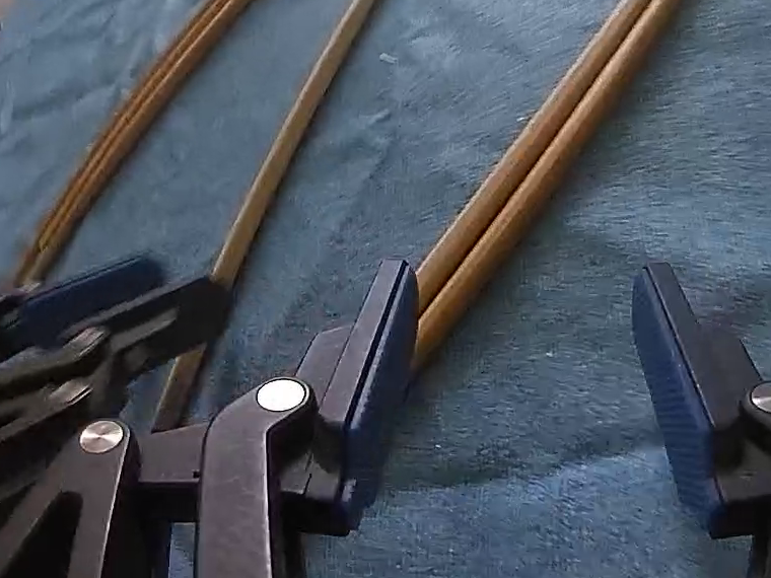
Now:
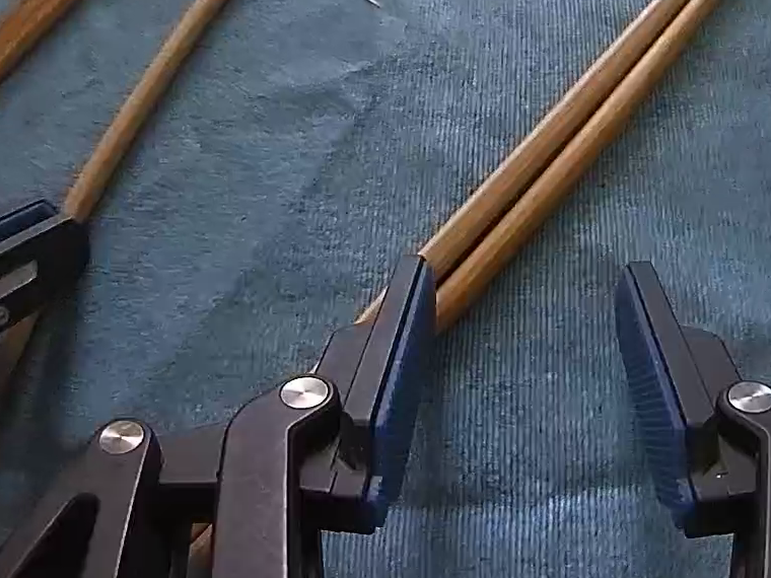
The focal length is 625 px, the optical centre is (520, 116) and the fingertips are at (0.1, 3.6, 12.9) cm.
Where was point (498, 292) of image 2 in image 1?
[501, 285]
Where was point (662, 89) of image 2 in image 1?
[641, 76]
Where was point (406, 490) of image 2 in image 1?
[415, 475]
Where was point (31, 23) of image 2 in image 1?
[125, 132]
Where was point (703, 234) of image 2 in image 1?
[692, 201]
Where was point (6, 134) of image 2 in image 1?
[112, 225]
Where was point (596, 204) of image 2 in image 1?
[585, 192]
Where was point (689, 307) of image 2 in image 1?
[682, 272]
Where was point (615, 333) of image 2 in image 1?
[626, 321]
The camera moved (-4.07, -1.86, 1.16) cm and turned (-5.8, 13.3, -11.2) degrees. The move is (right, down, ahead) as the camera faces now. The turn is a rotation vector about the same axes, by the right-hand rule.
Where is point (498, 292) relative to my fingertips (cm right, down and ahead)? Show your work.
Match in image 1: (501, 285)
Lens distortion: small
Corrected for the turn = (501, 285) rotated by (5.8, -13.3, 11.2) degrees = (327, 203)
Parallax in x = 327 − 498 = -171 px
Pixels from centre = 327 − 520 = -193 px
Depth = (focal length × move right − pixels from centre × move ahead) / parallax = (625 × (-4.07) − (-193) × 1.16) / (-171) = (-2543.75 − (-223.88)) / (-171) = -2319.87 / (-171) = 13.6 cm
Right of the camera ≈ -0.5 cm
Down from the camera ≈ 4.0 cm
Offset = (right, down, depth) − fingertips = (-0.5, 4.0, 13.6) − (0.1, 3.6, 12.9) = (-0.6, 0.4, 0.7) cm
Between the fingers? maybe
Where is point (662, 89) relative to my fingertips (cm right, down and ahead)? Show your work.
Match in image 1: (641, 76)
Lens distortion: small
Corrected for the turn = (641, 76) rotated by (5.8, -13.3, 11.2) degrees = (507, 23)
Parallax in x = 507 − 662 = -155 px
Pixels from centre = 507 − 520 = -13 px
Depth = (focal length × move right − pixels from centre × move ahead) / parallax = (625 × (-4.07) − (-13) × 1.16) / (-155) = (-2543.75 − (-15.08)) / (-155) = -2528.67 / (-155) = 16.3 cm
Right of the camera = (x − centre x) × depth / focal length = (662 − 520) × 16.3 / 625 = 3.7 cm
Down from the camera = (y − centre y) × depth / focal length = (89 − 116) × 16.3 / 625 = -0.7 cm
Offset = (right, down, depth) − fingertips = (3.7, -0.7, 16.3) − (0.1, 3.6, 12.9) = (3.6, -4.3, 3.4) cm
Between the fingers? no
